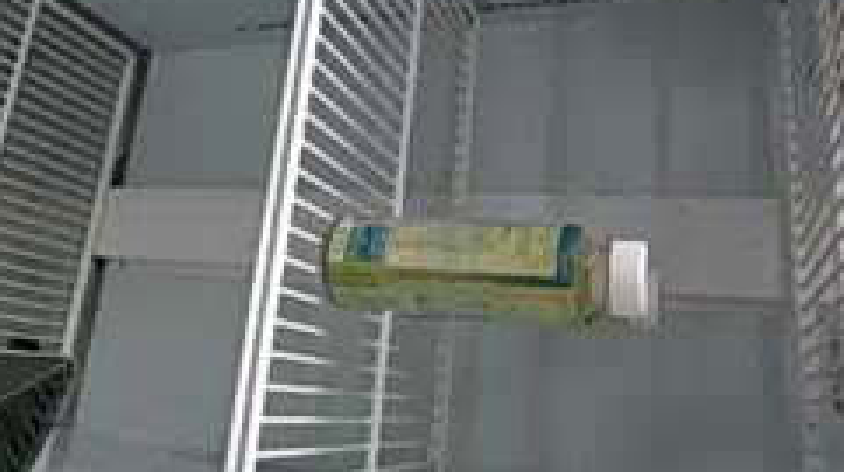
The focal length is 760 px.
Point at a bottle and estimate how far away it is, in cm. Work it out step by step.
Position in the image: (407, 267)
Edges: (323, 263), (648, 278)
Apparent span = √((648 - 323)² + (278 - 263)²) = 325 px
Actual span ≈ 18.1 cm
Distance = focal length × actual span / apparent span = 760 × 18.1 / 325 = 42.3 cm
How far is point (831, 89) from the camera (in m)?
0.455
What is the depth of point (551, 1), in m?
0.742
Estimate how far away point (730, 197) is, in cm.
65.6
